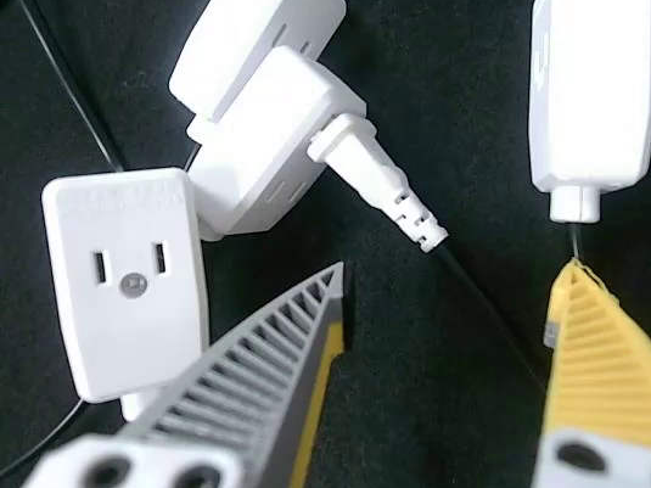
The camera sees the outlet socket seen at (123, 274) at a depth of 12 centimetres.
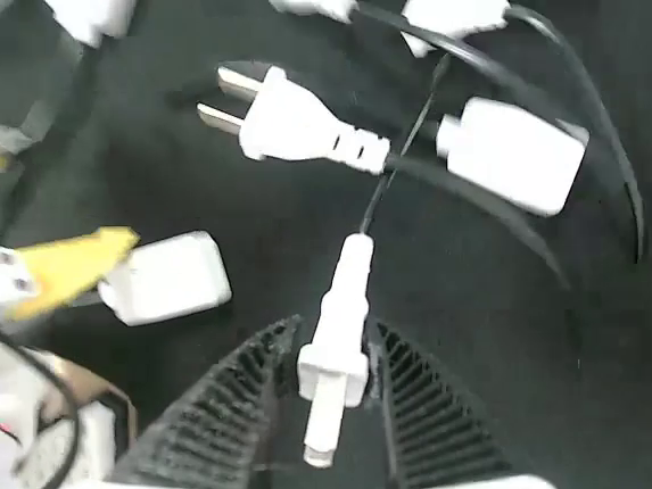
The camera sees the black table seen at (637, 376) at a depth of 23 centimetres.
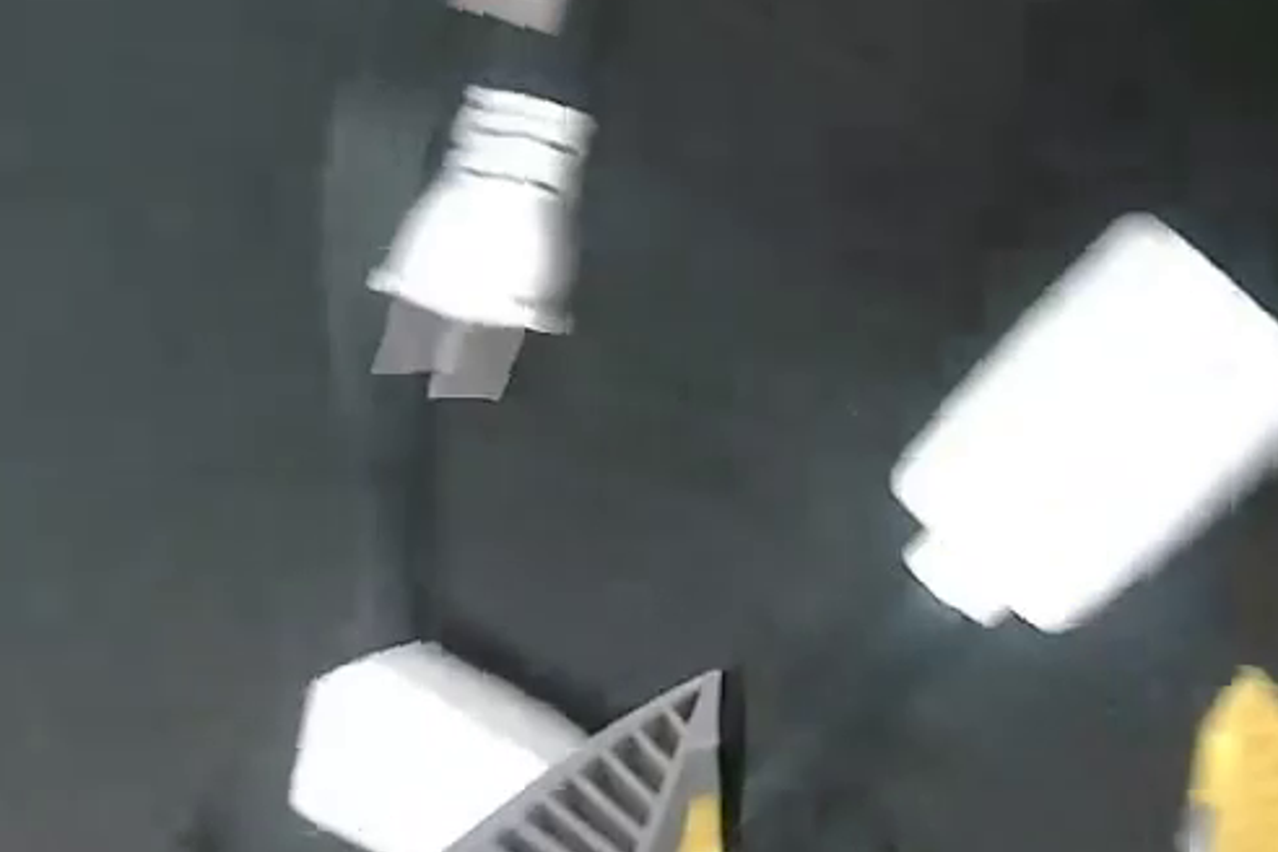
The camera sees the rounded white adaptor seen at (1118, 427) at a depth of 16 centimetres.
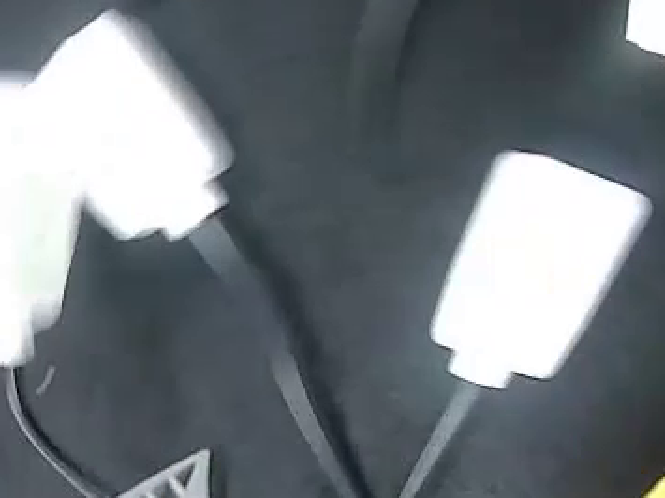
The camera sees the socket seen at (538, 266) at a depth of 22 centimetres.
